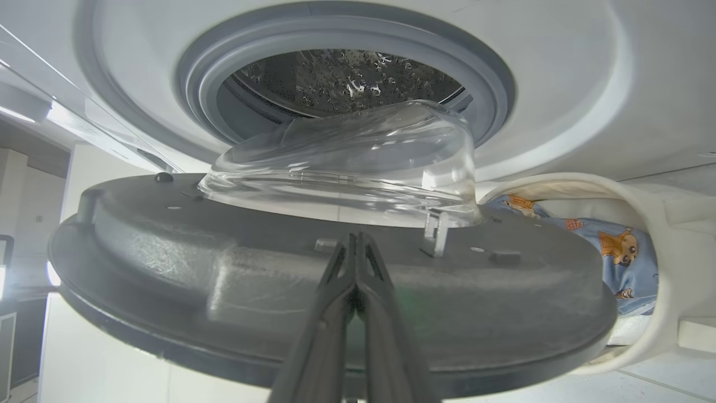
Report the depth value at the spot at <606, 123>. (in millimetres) 195 mm.
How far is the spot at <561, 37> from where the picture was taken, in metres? 0.135 m.
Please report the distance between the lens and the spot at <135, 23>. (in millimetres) 177 mm.
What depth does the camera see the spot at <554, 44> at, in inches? 5.6 in.
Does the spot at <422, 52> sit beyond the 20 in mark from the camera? No.
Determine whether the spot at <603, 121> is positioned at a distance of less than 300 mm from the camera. Yes.
